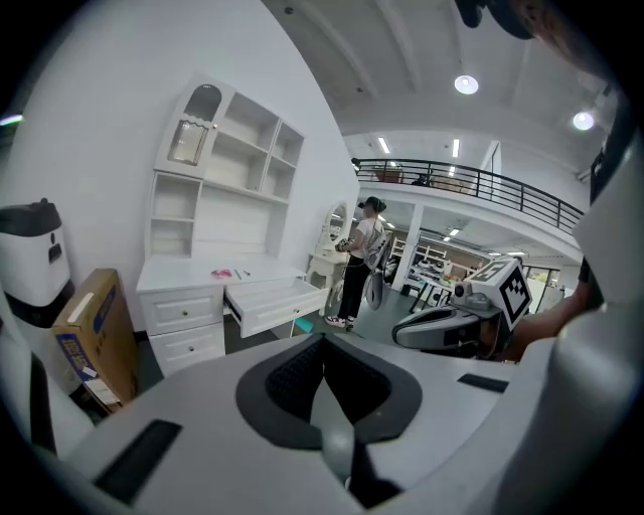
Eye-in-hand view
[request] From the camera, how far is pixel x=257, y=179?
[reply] approximately 1.05m
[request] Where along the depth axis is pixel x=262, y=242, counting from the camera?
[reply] approximately 1.45m
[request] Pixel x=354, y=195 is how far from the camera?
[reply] approximately 2.61m
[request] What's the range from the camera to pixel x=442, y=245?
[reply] approximately 4.58m
